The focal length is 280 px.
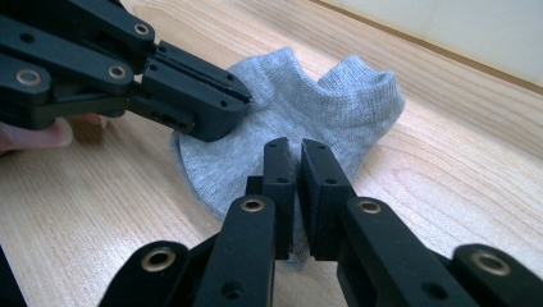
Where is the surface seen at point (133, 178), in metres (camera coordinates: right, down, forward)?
(-0.065, 0.012, 0.131)

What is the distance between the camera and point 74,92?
0.277ft

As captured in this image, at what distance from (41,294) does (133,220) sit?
0.041 metres

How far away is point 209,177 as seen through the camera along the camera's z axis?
0.311 feet

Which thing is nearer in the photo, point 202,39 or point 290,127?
point 290,127

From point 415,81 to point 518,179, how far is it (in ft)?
0.215

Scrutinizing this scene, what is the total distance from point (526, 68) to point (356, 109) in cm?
10.8

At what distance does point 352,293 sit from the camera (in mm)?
62

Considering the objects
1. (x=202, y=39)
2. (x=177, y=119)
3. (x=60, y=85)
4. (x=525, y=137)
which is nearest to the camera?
(x=60, y=85)

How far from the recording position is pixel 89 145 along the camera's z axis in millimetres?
144

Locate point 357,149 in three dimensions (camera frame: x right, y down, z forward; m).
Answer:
(0.030, -0.001, 0.095)

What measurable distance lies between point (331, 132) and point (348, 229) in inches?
1.55

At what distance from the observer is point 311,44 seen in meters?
0.174

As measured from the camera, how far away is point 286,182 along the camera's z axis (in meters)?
0.075

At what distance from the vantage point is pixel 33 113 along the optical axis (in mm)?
77

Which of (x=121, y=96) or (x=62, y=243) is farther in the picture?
(x=62, y=243)

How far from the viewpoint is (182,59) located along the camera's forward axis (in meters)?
0.107
